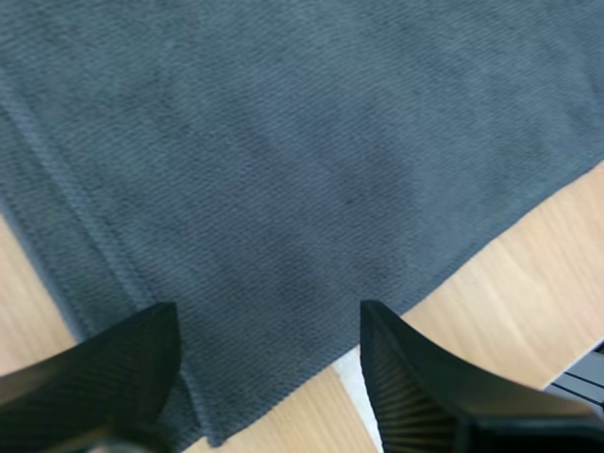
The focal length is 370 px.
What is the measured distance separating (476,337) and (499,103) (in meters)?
0.107

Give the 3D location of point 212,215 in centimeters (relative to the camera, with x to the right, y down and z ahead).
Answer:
(-3.4, -0.3, 13.2)

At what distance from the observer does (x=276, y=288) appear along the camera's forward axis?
5.41 inches

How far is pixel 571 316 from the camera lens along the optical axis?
7.14 inches

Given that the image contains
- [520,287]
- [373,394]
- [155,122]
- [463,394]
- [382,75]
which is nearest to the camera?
[463,394]

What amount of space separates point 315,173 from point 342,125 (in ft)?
0.073

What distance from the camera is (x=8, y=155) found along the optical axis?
0.386ft

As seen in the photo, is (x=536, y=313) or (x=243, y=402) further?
(x=536, y=313)

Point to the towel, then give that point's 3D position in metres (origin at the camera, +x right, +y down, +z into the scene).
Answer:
(302, 142), at (-0.002, -0.032, 0.141)

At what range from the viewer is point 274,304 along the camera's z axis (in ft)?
0.450

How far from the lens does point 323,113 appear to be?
0.469 feet

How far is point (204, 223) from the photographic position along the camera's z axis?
131mm

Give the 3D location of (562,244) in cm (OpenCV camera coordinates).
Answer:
(12.6, 1.0, 18.1)

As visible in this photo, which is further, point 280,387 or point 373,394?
point 280,387

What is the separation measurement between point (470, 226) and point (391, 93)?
67 millimetres

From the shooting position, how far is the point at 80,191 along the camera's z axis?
122 millimetres

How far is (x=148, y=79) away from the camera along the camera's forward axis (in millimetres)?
127

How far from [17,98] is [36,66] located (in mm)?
12
